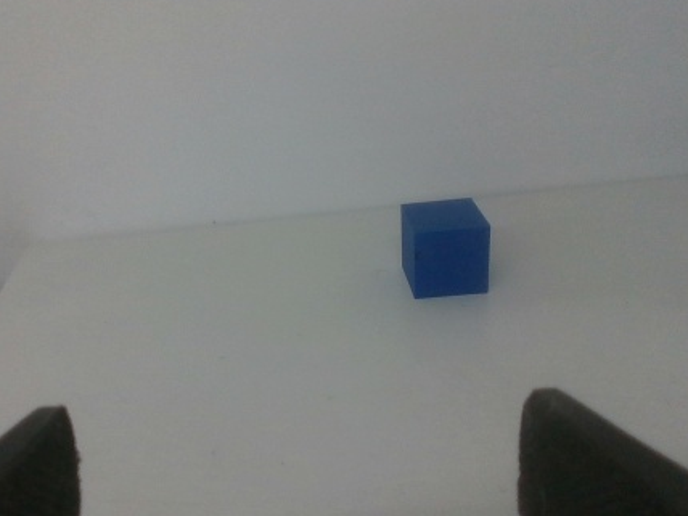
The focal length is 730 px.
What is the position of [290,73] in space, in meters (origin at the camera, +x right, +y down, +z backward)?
(-0.043, -0.148, -0.584)

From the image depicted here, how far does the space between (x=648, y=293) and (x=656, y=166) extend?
0.213 metres

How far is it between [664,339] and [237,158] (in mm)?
350

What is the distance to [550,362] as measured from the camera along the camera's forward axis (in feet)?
1.399

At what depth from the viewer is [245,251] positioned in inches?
23.07

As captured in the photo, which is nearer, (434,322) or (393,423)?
(393,423)

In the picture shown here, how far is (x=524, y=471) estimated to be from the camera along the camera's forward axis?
4.65 inches

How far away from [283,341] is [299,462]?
0.112 metres

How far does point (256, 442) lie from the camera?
1.235 feet

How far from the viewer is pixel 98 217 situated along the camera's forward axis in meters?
0.619

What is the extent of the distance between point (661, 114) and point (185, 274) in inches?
16.47

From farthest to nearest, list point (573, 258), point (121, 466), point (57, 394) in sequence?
point (573, 258) > point (57, 394) > point (121, 466)

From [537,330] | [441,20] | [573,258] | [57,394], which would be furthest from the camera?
[441,20]

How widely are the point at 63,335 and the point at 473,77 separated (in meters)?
0.376

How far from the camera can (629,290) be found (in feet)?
1.623

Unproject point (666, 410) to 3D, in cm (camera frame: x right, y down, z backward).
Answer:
(16.3, 7.8, -38.4)

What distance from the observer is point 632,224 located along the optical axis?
22.98 inches

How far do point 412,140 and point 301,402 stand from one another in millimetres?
293

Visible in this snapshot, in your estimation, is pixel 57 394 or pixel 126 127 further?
pixel 126 127

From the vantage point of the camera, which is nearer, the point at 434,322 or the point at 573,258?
the point at 434,322

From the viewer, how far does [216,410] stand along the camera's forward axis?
402 millimetres

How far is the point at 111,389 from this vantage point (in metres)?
0.424

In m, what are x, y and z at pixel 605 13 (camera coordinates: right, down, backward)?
(0.204, -0.192, -0.594)
